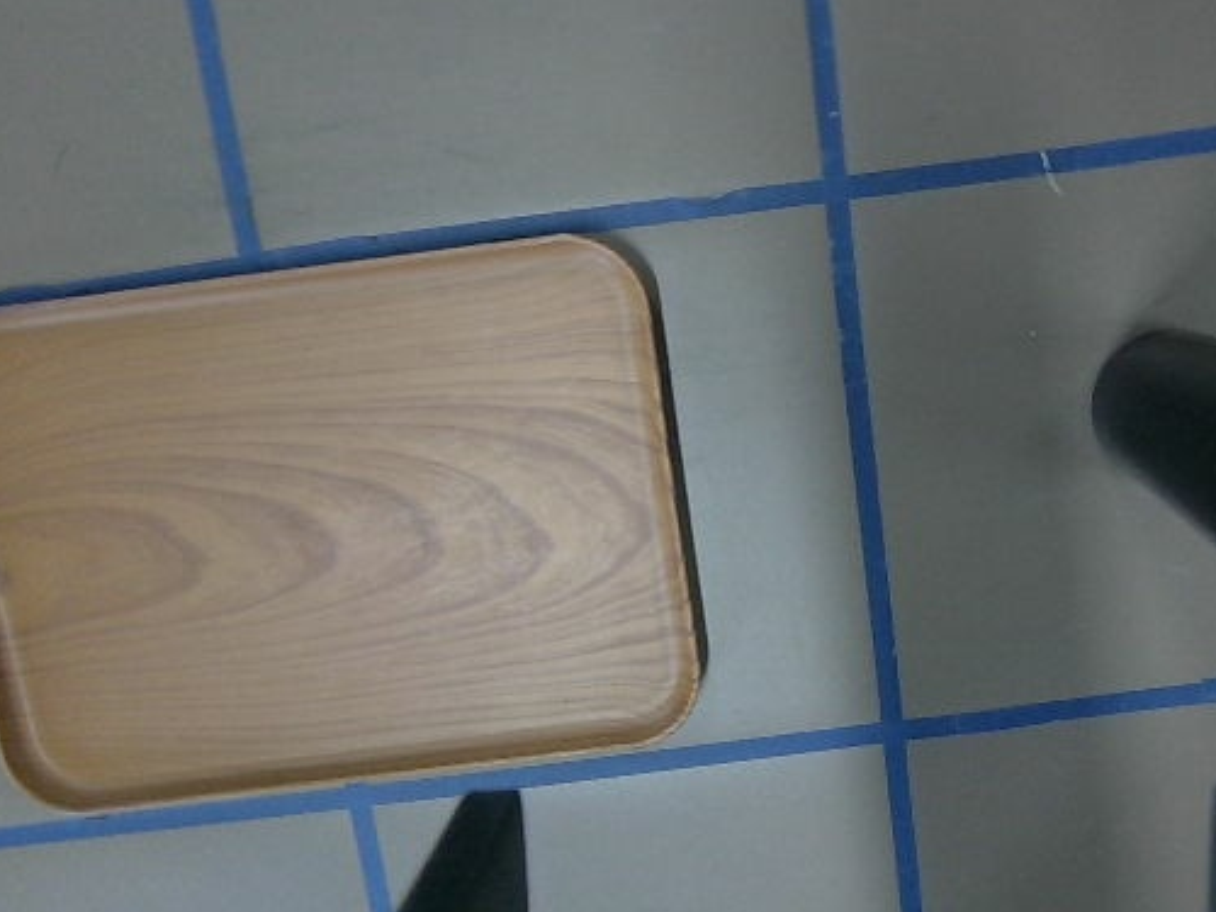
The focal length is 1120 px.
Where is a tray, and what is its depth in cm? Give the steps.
Pixel: (336, 521)
Edges: (293, 270), (357, 777)
Span in the image = √((357 − 293)² + (777 − 270)²) = 511 px
Real span ≈ 22.7 cm
Depth = focal length × real span ÷ span in the image = 1120 × 22.7 ÷ 511 = 49.8 cm
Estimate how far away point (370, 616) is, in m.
0.493
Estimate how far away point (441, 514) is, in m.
0.485
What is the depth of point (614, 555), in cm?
48.8
